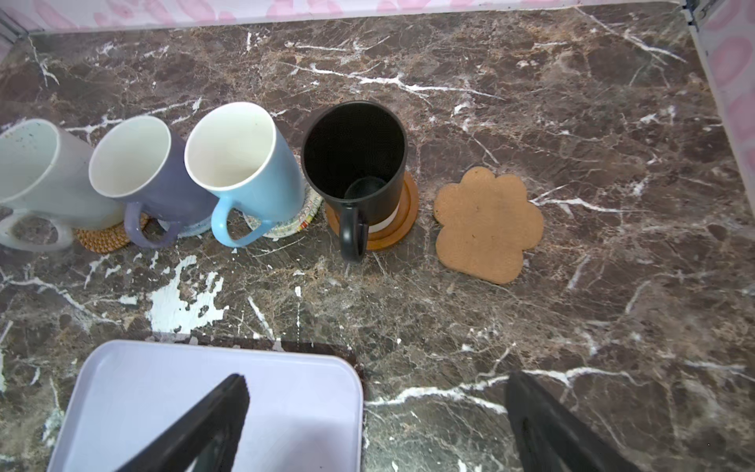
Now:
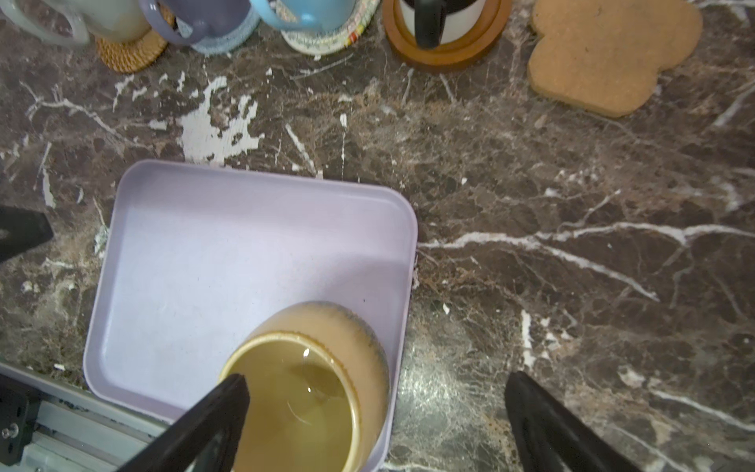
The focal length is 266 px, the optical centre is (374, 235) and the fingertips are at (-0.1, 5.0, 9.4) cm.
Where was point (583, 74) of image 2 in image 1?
[474, 254]
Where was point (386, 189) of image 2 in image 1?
[334, 357]
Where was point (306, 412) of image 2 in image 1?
out of view
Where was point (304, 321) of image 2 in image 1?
out of view
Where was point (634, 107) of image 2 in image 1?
[512, 278]
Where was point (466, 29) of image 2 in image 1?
[388, 223]
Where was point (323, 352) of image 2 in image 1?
out of view
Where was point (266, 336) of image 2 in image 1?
out of view
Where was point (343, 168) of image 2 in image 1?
[299, 334]
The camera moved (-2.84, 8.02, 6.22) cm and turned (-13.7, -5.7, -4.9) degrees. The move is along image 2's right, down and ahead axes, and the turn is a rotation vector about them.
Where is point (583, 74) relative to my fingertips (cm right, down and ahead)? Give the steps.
Match in image 1: (474, 254)
Lens distortion: small, but non-square pixels can throw off triangulation
Depth ≈ 20.6 cm
Right of the camera ≈ 16.2 cm
Down from the camera ≈ -11.8 cm
From the fingertips = (right, down, depth) - fingertips = (16.2, -11.8, 20.6) - (-0.1, 5.0, 9.4) = (16.3, -16.8, 11.2) cm
Between the fingers? no
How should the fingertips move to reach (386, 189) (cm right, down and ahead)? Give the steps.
Match in image 1: (334, 357)
Lens distortion: small, but non-square pixels can throw off triangulation
Depth ≈ 21.8 cm
Right of the camera ≈ 1.0 cm
Down from the camera ≈ -3.5 cm
From the fingertips = (right, down, depth) - fingertips = (1.0, -3.5, 21.8) - (-0.1, 5.0, 9.4) = (1.1, -8.5, 12.4) cm
Between the fingers? no
